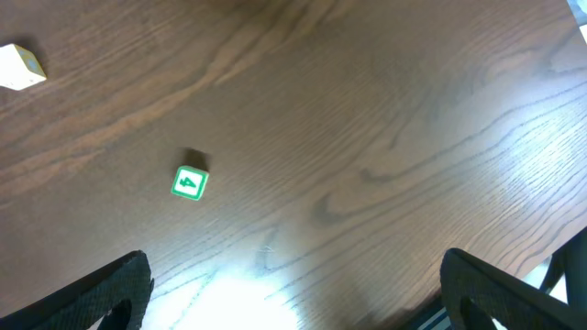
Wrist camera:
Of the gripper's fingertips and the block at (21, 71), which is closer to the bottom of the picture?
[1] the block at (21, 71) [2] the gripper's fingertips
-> 2
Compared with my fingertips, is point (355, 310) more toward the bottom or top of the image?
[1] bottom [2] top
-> 1
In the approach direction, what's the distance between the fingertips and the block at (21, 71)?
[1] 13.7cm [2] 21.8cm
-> 2
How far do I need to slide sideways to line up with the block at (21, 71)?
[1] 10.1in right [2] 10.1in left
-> 2
